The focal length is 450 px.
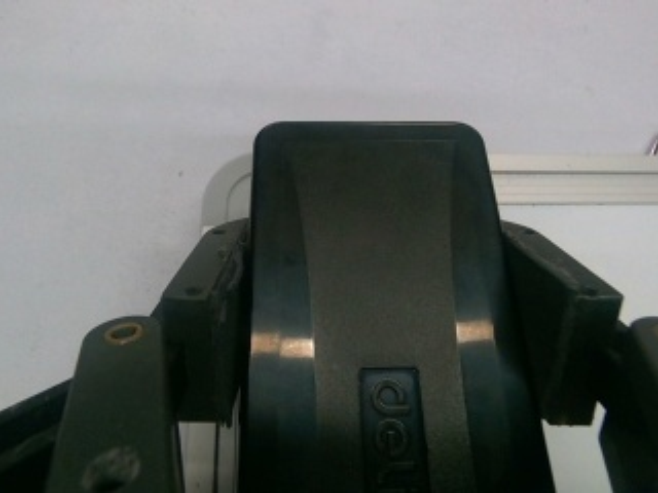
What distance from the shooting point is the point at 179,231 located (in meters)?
0.134

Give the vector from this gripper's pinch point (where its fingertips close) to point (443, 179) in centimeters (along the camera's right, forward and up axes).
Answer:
(1.5, -2.2, 1.5)

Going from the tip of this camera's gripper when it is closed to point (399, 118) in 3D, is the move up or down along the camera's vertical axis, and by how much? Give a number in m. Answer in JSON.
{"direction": "up", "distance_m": 0.048}

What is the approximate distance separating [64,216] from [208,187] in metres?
0.047

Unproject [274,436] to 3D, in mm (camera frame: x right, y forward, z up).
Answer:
(-8, 66, -28)

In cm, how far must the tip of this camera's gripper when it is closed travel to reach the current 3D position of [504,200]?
5.3

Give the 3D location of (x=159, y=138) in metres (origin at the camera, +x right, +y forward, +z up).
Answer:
(-0.057, 0.148, 0.036)

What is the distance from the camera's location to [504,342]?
0.076 metres

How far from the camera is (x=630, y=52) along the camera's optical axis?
184 mm

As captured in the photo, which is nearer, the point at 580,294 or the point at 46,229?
the point at 580,294

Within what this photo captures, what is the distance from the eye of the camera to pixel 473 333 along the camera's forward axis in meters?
0.075

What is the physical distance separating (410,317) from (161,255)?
0.085m

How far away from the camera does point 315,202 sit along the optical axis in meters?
0.086

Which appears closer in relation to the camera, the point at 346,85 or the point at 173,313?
the point at 173,313

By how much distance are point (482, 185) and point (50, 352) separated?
11.5cm

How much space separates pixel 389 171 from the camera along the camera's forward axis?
9.0cm

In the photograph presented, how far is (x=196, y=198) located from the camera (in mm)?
140

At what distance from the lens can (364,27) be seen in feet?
0.584

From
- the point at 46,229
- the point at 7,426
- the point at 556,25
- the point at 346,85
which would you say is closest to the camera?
the point at 7,426

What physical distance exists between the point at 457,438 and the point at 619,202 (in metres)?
0.108

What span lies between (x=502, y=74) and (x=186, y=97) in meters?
0.119

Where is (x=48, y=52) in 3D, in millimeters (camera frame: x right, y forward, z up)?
(-103, 160, 71)

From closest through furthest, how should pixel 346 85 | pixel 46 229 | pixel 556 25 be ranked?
pixel 46 229 → pixel 346 85 → pixel 556 25

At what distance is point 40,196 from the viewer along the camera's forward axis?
13.5cm

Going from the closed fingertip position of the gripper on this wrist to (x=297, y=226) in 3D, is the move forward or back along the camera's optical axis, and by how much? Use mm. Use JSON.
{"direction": "back", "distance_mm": 29}

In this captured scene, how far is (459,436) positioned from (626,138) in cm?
14.8

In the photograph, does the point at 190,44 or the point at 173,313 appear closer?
the point at 173,313
